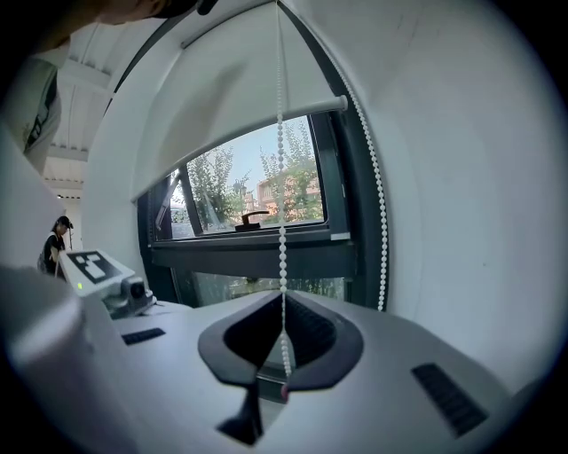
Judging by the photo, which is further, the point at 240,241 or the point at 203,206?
the point at 203,206

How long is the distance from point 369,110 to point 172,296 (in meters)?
0.88

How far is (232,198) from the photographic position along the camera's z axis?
0.55 meters

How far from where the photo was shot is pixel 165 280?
1.509ft

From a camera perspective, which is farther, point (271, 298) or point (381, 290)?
point (381, 290)

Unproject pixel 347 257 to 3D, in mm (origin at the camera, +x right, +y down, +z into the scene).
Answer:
(114, 61, 224)

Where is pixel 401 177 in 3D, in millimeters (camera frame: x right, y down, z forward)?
(125, -49, 111)

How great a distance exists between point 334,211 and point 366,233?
64mm

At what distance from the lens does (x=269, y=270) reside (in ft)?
0.88

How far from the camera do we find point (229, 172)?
20.76 inches

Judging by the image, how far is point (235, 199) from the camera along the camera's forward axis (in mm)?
544

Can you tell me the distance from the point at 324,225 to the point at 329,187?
0.07m

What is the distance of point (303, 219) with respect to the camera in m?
0.48

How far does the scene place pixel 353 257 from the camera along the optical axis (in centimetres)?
22.0

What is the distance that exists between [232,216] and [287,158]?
33.8 cm

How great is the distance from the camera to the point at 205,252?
31.8cm

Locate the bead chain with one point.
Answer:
(281, 222)
